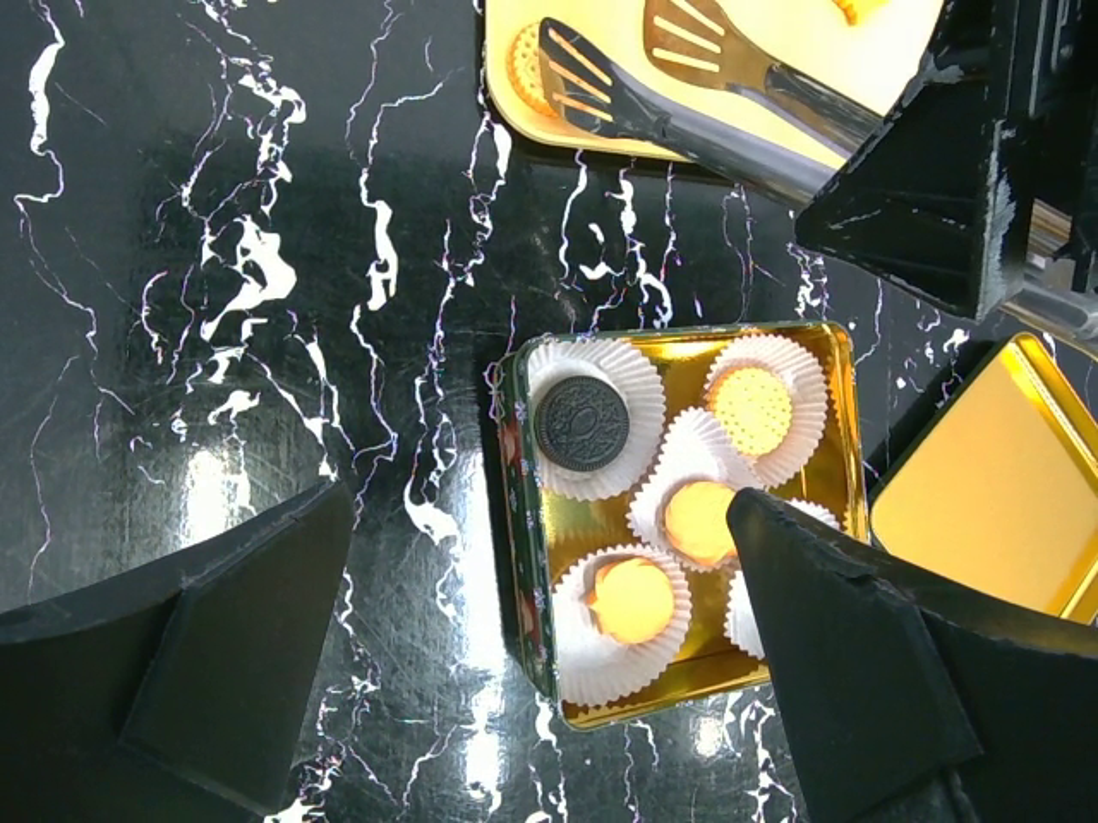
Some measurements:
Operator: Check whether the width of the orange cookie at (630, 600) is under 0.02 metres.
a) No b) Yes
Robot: a)
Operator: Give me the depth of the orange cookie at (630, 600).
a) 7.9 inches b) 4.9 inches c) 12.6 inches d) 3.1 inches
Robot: c)
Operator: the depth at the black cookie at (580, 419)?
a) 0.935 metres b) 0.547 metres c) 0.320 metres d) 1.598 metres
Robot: c)
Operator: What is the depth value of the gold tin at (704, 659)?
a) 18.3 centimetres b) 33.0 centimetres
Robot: b)
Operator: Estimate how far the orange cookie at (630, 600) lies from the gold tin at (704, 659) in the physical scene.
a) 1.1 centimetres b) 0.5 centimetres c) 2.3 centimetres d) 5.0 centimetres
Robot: d)
